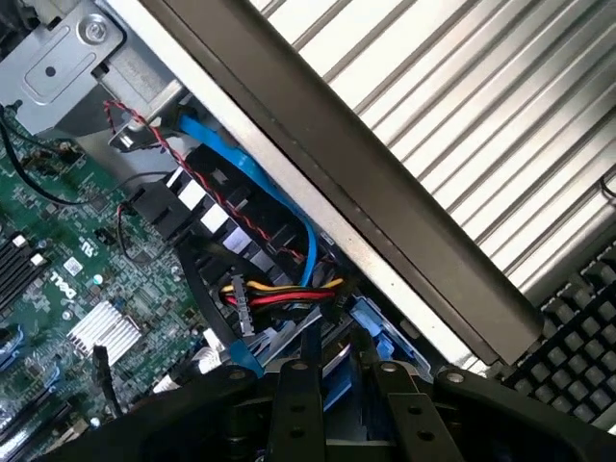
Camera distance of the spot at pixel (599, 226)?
35.2 cm.
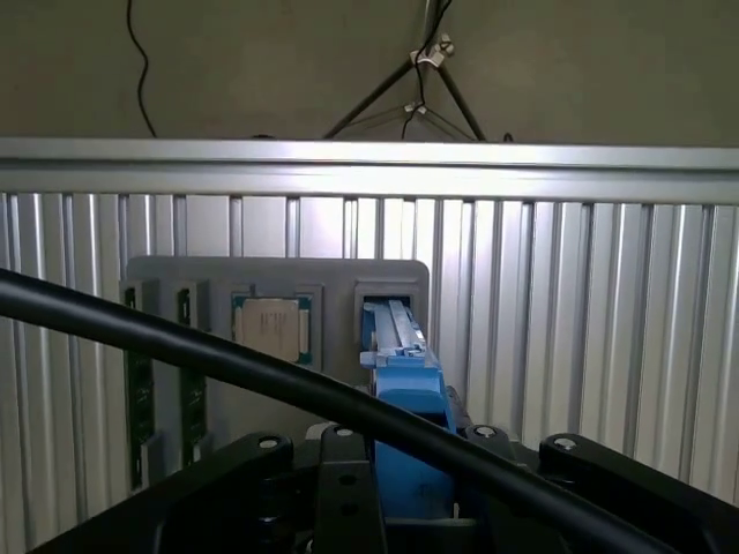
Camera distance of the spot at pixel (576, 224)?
30.9 cm.
